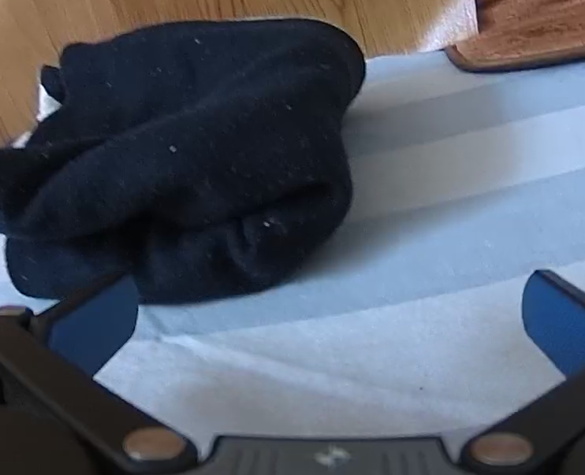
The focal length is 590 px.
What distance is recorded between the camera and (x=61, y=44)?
0.455 m

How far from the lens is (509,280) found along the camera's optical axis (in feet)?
0.656

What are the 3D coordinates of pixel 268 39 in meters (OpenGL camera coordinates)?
(-0.013, 0.097, -0.279)

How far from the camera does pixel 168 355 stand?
22.5 cm

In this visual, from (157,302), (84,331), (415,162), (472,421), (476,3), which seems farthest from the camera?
(476,3)

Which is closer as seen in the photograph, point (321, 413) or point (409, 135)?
point (321, 413)

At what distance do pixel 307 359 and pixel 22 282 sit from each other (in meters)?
0.155

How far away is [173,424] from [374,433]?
0.229 feet

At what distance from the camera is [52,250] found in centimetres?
25.2

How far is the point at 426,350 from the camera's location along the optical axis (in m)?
0.188

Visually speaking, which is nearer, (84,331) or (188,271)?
(84,331)

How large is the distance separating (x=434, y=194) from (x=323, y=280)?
6.6 centimetres

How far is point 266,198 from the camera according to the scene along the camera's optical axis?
219 millimetres

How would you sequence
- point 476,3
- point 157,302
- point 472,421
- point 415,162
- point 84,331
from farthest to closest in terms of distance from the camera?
point 476,3, point 415,162, point 157,302, point 472,421, point 84,331

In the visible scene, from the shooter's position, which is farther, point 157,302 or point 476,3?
point 476,3

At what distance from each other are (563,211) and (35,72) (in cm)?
44.2

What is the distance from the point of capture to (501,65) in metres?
0.333

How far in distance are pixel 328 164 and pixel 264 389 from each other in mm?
85

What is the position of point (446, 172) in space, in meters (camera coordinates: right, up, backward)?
(0.072, 0.029, -0.268)

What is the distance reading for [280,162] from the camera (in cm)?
21.3

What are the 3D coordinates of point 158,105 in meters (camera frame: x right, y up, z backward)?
(-0.068, 0.065, -0.285)

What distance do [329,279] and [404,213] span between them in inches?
1.88

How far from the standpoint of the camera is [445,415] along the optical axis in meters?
0.166
